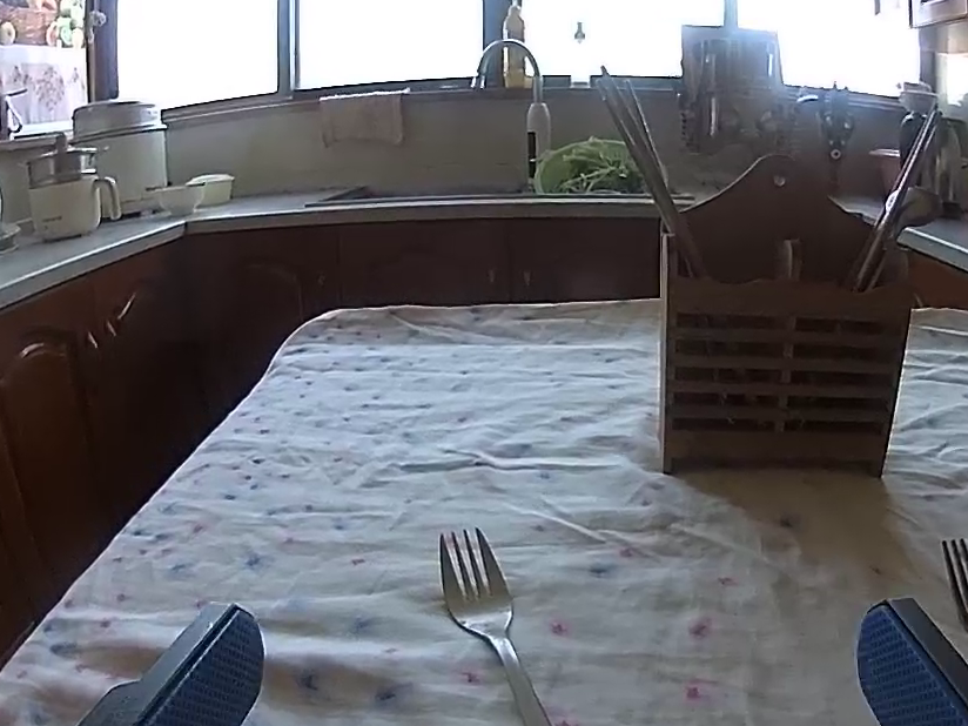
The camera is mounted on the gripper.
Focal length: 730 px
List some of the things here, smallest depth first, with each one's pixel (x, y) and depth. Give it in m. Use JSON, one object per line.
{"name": "chopstick", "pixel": [625, 114], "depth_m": 0.401}
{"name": "wooden utensil holder", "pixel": [761, 371], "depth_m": 0.403}
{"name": "white electric kettle", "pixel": [68, 195], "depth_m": 1.231}
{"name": "white rice cooker", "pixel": [127, 138], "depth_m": 1.490}
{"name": "green leafy vegetable", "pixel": [589, 166], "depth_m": 1.629}

